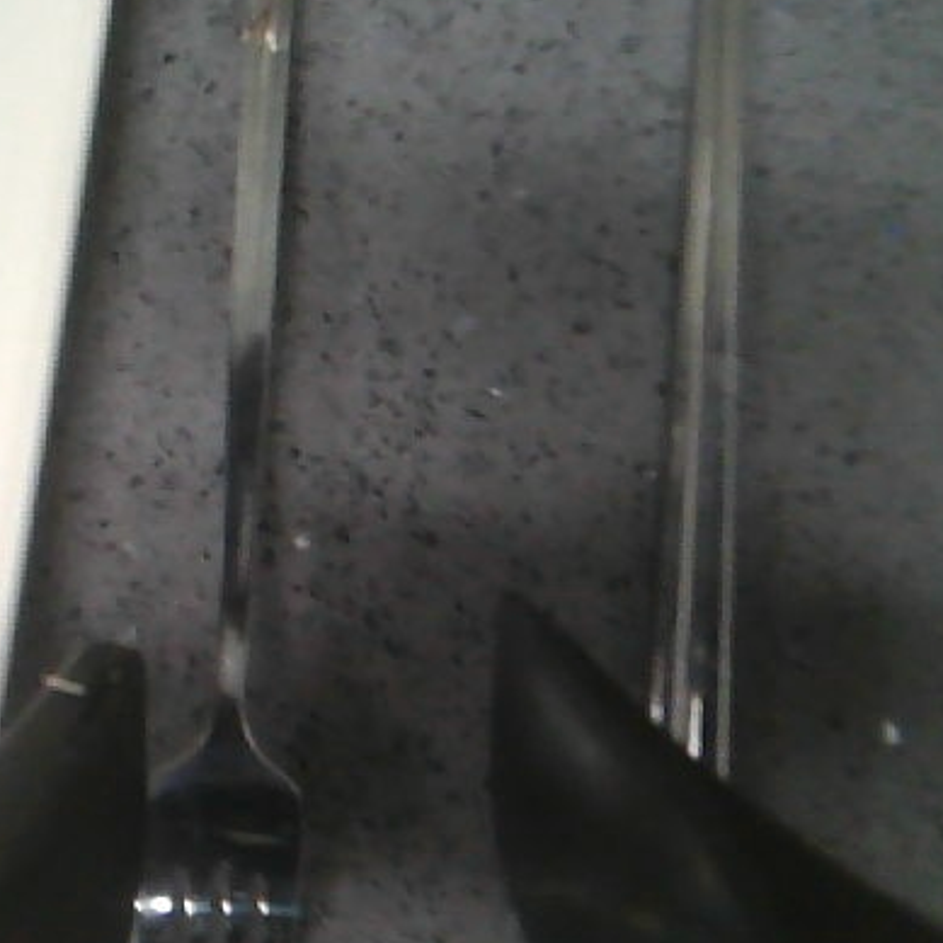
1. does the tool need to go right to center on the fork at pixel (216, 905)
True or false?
False
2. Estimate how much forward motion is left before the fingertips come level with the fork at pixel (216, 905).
4.3 cm
